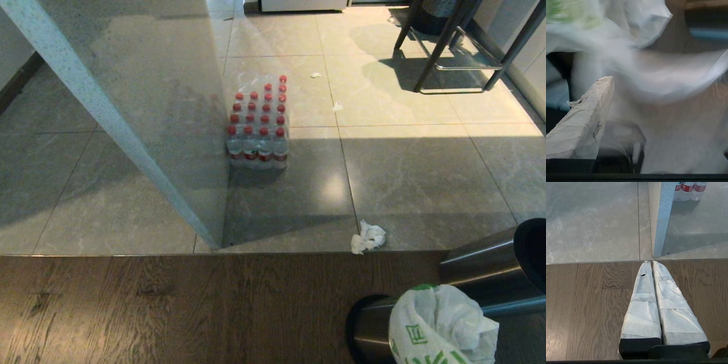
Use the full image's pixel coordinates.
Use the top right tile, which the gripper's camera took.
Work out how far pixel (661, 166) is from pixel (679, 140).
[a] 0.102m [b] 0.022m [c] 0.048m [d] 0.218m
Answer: [d] 0.218m
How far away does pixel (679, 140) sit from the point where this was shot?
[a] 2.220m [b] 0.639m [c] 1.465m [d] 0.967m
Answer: [d] 0.967m
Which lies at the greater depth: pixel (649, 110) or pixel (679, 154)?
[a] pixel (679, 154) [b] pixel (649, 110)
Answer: [a] pixel (679, 154)
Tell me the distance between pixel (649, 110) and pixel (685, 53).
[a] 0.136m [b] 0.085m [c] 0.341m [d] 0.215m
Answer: [c] 0.341m
